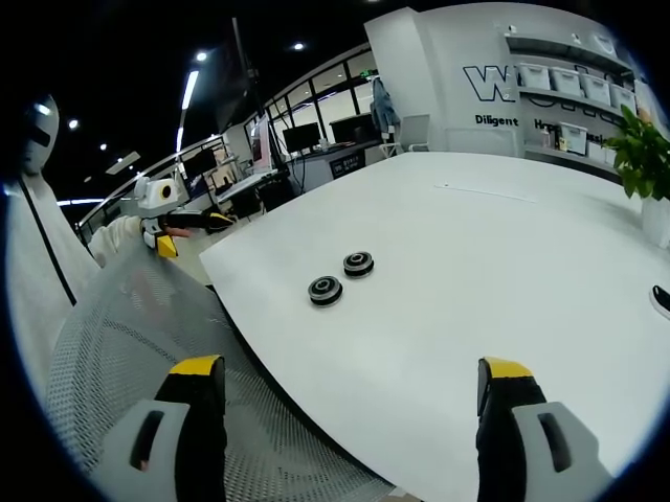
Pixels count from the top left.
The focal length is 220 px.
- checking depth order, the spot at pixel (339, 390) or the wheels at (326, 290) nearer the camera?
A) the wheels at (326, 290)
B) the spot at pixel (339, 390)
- B
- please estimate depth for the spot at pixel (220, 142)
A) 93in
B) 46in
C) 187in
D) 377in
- C
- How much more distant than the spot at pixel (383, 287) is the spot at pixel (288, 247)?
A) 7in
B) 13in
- A
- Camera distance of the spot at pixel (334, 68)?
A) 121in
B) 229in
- A
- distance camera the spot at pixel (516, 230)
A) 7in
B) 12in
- B
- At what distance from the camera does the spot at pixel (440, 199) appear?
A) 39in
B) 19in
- B
